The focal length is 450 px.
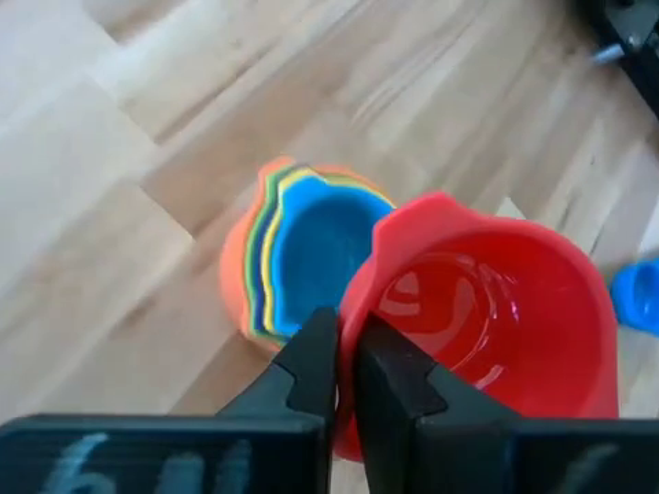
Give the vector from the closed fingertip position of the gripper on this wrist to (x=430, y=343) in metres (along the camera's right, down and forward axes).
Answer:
(0.025, 0.008, 0.020)

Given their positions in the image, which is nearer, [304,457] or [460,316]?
[304,457]

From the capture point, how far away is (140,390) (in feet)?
0.642

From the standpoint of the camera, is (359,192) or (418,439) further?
(359,192)

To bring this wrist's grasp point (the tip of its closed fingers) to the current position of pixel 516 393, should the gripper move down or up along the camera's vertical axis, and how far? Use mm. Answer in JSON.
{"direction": "down", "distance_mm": 20}

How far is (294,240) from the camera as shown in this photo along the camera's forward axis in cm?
17.2

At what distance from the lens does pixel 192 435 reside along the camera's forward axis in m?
0.035

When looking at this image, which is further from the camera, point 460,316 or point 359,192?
point 359,192

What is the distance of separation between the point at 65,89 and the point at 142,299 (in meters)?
0.103

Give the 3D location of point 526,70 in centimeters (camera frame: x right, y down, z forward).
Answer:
(15.3, -13.7, 35.4)

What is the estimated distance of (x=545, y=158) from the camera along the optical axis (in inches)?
13.75

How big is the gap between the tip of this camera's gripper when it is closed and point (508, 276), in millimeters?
48

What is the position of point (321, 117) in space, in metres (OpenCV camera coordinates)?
(-0.005, -0.076, 0.261)

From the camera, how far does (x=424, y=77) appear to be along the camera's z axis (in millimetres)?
303

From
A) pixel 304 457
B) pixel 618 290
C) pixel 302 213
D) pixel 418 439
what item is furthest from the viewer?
pixel 618 290

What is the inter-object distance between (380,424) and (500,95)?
32.0 cm

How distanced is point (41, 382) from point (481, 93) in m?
0.320

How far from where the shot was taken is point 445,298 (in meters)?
0.128

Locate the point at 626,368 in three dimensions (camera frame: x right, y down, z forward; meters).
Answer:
(0.233, 0.096, 0.359)

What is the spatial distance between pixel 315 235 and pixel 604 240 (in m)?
0.296

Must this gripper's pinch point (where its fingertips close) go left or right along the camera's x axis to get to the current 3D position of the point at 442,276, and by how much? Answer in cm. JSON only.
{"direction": "right", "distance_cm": 2.8}

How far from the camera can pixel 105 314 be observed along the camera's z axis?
0.193 metres

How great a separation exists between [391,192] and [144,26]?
0.163 metres

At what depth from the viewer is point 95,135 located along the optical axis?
0.202 metres

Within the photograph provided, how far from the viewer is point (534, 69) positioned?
35.9cm

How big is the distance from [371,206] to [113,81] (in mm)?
139

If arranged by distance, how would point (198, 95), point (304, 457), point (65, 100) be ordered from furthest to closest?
point (198, 95) > point (65, 100) > point (304, 457)
